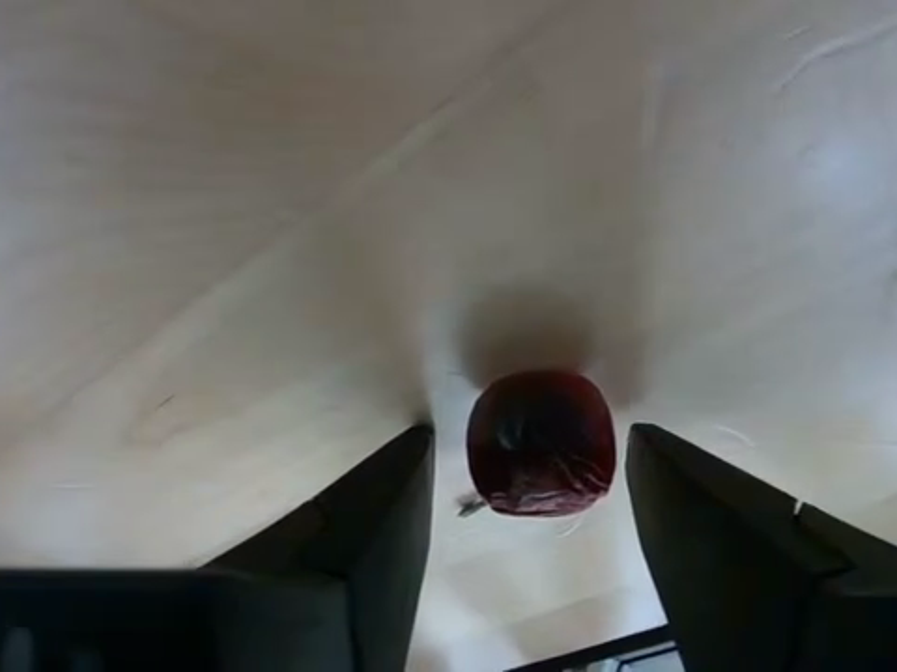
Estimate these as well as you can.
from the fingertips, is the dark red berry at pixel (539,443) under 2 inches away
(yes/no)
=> yes
